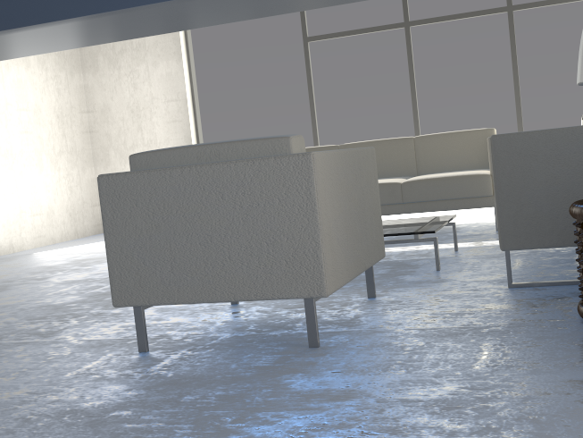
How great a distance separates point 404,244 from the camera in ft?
15.6

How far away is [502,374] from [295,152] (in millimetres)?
933

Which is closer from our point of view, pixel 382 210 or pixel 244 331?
pixel 244 331

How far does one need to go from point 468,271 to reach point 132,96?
5.62 metres

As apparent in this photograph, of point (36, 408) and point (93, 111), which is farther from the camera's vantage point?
point (93, 111)

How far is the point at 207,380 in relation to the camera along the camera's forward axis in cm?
219

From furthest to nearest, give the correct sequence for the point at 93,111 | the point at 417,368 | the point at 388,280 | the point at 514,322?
the point at 93,111 → the point at 388,280 → the point at 514,322 → the point at 417,368

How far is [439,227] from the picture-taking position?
371cm

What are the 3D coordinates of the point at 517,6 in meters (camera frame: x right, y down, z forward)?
(2.06, -1.94, 7.14)

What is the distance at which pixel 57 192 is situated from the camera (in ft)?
26.2

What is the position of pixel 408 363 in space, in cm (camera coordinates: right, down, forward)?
(32, 39, 213)

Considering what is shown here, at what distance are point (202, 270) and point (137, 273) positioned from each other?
233mm

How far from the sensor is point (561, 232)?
9.47ft

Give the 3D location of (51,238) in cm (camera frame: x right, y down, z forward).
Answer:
(-234, 19, 783)

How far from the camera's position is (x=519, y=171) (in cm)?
291

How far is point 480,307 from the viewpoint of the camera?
8.99 ft

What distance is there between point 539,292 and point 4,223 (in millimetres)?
5571

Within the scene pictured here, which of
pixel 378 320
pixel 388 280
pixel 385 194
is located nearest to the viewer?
pixel 378 320

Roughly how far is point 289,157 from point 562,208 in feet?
3.72

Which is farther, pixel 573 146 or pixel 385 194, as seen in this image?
pixel 385 194

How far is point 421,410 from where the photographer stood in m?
1.74

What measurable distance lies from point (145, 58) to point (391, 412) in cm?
705

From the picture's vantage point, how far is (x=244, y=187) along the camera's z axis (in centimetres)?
242
